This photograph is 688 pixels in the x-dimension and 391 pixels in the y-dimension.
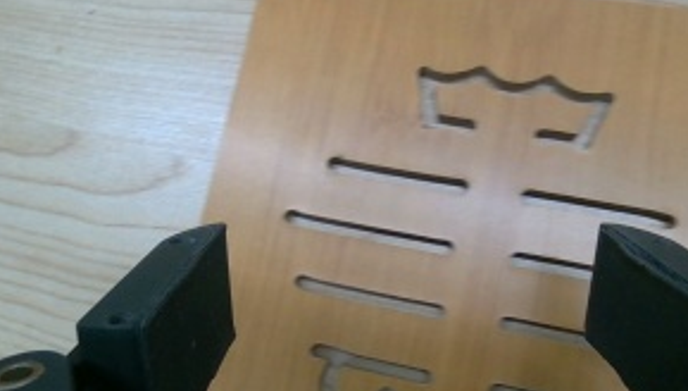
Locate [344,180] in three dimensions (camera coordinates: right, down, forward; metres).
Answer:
(0.000, -0.004, 0.132)

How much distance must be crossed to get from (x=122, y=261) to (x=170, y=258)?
0.216ft

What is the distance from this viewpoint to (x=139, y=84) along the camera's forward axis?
0.486ft

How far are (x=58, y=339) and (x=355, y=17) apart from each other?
11.6 centimetres

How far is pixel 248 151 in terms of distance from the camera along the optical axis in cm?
13.8

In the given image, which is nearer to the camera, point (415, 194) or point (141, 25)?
point (415, 194)

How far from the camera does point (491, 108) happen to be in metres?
0.129

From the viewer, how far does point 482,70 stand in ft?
0.432

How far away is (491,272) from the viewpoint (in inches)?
4.74

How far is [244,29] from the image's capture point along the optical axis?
0.146 metres

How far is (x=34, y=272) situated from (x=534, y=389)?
132 millimetres

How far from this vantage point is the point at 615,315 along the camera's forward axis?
8.3 cm

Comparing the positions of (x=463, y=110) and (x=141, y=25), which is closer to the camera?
(x=463, y=110)

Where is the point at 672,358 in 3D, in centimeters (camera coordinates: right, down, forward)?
(4.7, 2.3, 7.0)

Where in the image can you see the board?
(529, 234)

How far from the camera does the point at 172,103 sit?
0.477ft

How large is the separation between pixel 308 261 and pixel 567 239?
0.063 metres
